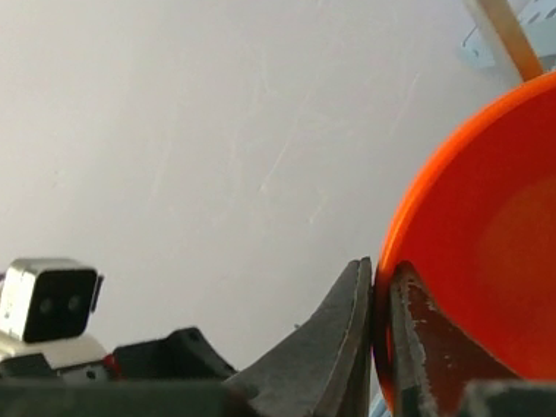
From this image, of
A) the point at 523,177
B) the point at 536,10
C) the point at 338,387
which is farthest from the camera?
the point at 536,10

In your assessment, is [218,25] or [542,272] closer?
[542,272]

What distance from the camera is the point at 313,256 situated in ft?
2.387

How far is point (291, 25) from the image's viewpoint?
2.231 feet

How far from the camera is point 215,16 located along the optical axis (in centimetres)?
67.8

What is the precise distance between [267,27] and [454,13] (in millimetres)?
207

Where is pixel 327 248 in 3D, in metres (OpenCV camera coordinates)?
(0.058, 0.045, 0.726)

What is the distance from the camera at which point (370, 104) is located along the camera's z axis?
0.696 m

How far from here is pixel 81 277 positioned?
1.244 feet

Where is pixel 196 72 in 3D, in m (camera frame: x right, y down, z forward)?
(-0.082, -0.144, 0.689)

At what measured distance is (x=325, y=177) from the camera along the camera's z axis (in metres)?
0.711

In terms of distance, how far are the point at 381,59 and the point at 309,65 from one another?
0.260 feet

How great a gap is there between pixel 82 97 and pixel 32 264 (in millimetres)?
359

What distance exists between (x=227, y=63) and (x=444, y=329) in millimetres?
620

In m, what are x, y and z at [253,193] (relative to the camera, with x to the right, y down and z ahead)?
(-0.024, -0.016, 0.714)

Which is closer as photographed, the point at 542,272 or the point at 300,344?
the point at 300,344

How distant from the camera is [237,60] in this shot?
0.686 meters

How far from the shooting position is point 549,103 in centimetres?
13.6

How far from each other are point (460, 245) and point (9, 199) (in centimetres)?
63.8

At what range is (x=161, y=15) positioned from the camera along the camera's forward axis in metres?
0.677

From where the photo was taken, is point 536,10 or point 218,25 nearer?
point 536,10

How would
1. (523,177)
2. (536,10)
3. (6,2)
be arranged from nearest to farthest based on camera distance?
(523,177), (536,10), (6,2)

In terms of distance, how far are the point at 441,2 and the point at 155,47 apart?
1.016 ft
